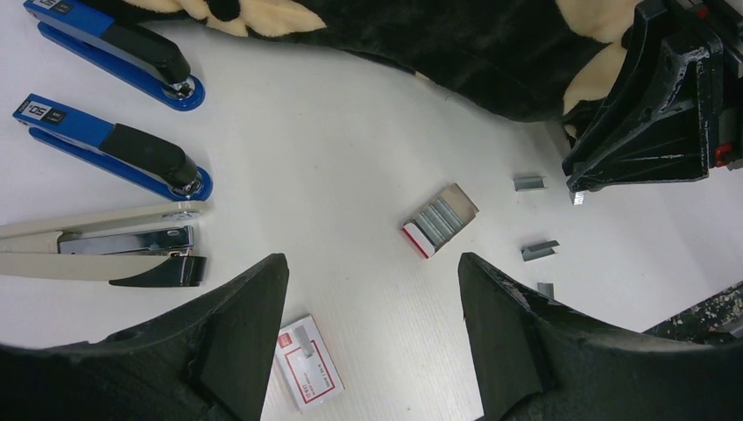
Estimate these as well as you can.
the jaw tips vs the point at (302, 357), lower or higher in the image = higher
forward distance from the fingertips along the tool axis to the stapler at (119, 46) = 0.216 metres
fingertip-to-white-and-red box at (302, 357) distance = 0.200 metres
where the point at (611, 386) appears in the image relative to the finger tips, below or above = below
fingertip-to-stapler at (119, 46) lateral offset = left by 0.205 metres
